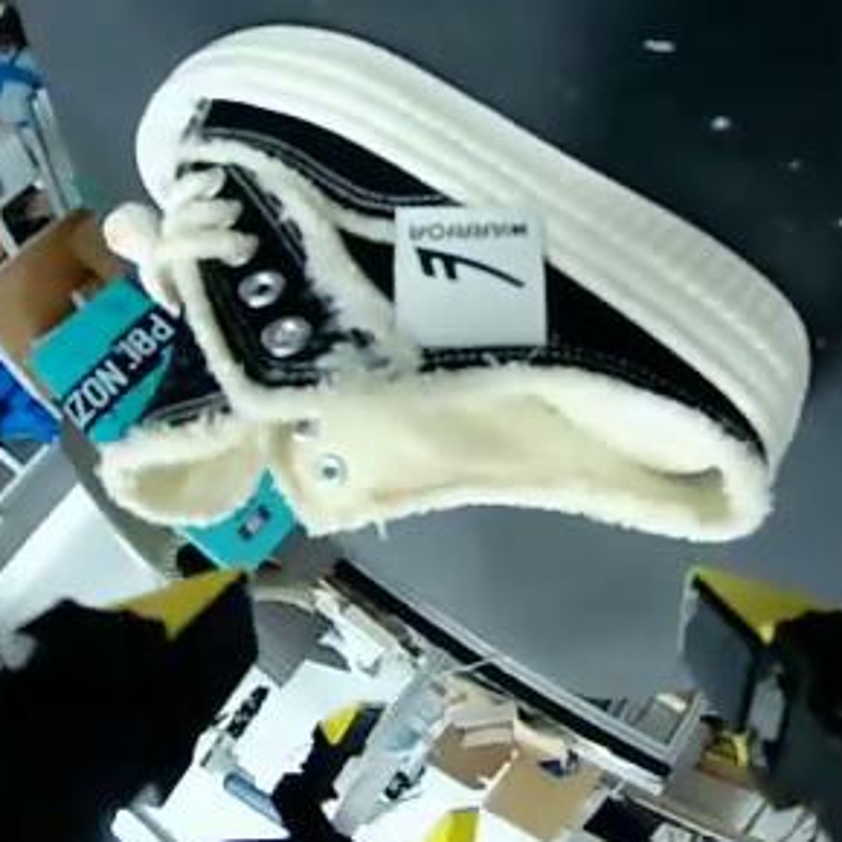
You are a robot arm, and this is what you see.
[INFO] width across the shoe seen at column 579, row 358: 5 in
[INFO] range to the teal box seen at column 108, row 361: 21 in
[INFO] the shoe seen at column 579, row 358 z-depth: 6 in
